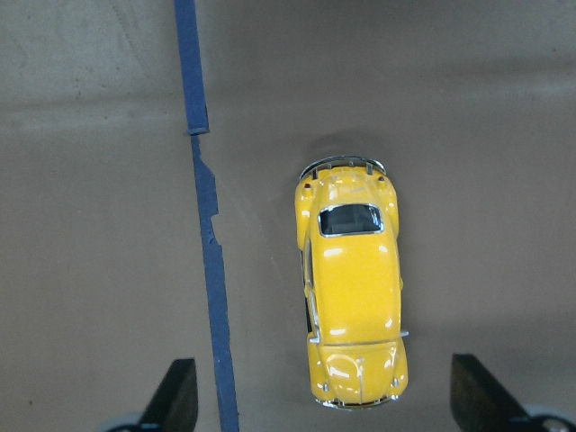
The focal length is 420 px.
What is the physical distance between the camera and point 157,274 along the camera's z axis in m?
0.220

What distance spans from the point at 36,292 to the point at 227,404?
0.391ft

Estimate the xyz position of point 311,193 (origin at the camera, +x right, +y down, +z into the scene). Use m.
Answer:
(0.010, -0.011, 0.192)

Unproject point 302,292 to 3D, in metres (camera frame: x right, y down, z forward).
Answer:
(0.007, 0.040, 0.220)

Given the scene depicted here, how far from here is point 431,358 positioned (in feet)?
0.728

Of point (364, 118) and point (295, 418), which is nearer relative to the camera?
point (364, 118)

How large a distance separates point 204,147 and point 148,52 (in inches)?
2.10

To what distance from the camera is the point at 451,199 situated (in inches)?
8.31

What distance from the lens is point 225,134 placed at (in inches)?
8.30

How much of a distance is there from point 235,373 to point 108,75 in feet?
0.550

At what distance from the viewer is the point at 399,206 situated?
21.3 cm

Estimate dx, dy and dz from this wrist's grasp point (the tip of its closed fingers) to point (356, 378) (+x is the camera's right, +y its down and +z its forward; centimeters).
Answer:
(1.9, 1.8, 3.4)

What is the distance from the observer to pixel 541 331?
0.217m

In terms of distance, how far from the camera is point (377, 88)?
0.206 m

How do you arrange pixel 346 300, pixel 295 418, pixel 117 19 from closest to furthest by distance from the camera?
pixel 346 300, pixel 117 19, pixel 295 418

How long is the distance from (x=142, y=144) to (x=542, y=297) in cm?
21.9

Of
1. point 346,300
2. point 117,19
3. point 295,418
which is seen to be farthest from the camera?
point 295,418

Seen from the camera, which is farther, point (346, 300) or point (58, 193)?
point (58, 193)

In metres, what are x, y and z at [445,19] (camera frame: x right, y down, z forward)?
(0.074, -0.094, 0.200)

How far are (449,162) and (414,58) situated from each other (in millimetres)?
54

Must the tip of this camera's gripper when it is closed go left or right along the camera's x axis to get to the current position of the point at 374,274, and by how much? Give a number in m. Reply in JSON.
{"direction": "right", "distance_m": 0.025}

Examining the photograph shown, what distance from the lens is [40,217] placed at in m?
0.219

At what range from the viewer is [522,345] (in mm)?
219

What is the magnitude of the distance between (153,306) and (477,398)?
0.532 feet

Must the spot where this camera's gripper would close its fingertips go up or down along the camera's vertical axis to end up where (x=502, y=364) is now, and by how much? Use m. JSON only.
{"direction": "down", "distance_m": 0.021}

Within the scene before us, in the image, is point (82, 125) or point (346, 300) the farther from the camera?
point (82, 125)

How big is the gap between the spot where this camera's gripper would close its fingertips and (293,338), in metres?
0.064
